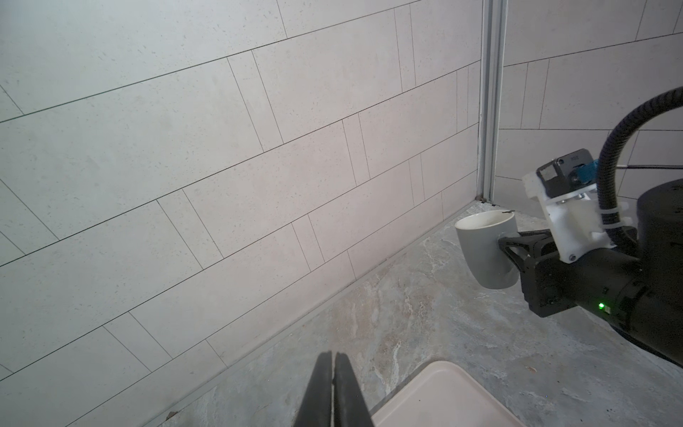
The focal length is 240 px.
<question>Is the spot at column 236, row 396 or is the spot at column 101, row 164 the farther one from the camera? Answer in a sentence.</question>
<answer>In this photo, of the spot at column 236, row 396 and the spot at column 101, row 164, the more distant one is the spot at column 236, row 396.</answer>
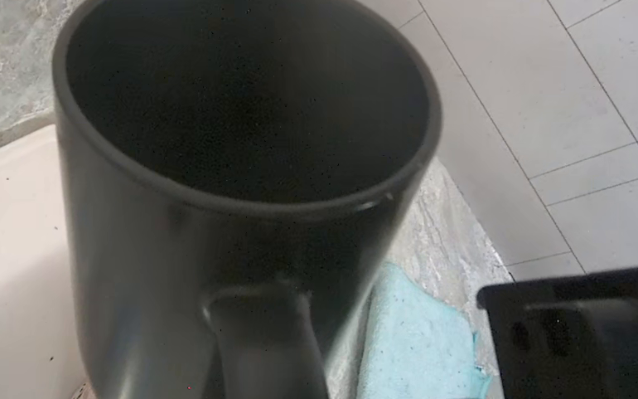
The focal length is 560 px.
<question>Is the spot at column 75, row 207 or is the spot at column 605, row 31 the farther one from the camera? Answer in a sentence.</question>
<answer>In this photo, of the spot at column 75, row 207 and the spot at column 605, row 31, the more distant one is the spot at column 605, row 31.</answer>
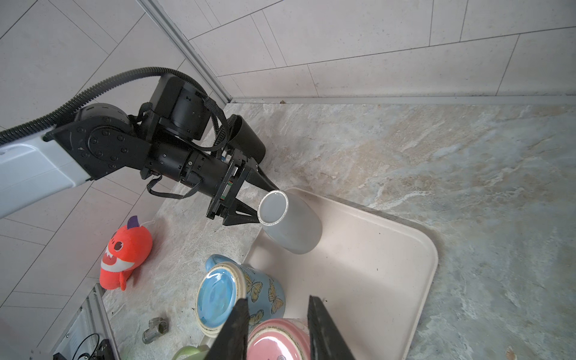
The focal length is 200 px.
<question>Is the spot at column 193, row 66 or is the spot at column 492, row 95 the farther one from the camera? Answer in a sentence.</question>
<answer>In this photo, of the spot at column 193, row 66 and the spot at column 492, row 95, the more distant one is the spot at column 193, row 66.</answer>
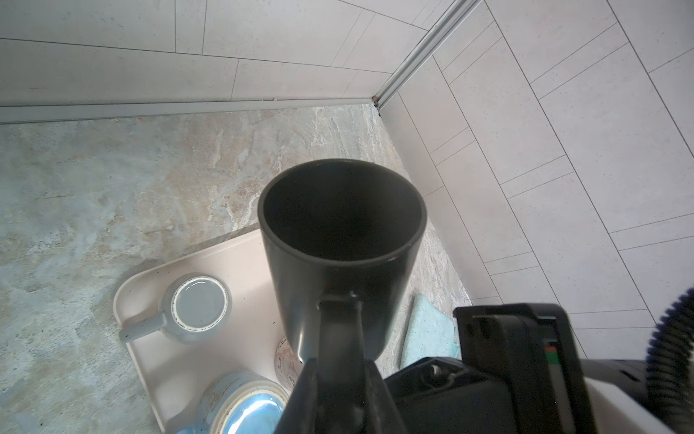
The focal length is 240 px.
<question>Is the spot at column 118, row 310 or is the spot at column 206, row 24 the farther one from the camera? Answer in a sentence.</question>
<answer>In this photo, of the spot at column 118, row 310 and the spot at column 206, row 24, the more distant one is the spot at column 206, row 24.</answer>
